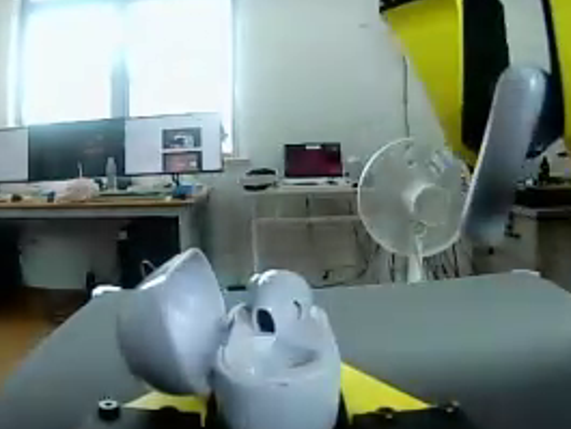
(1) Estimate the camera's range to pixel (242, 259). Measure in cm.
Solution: 272.0
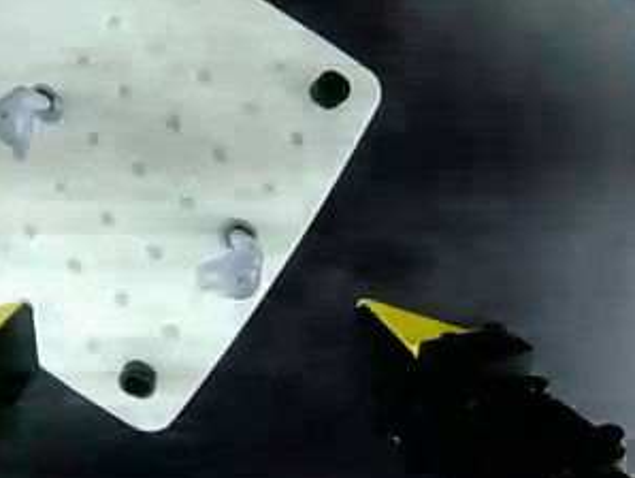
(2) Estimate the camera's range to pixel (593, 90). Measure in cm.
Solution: 21.9
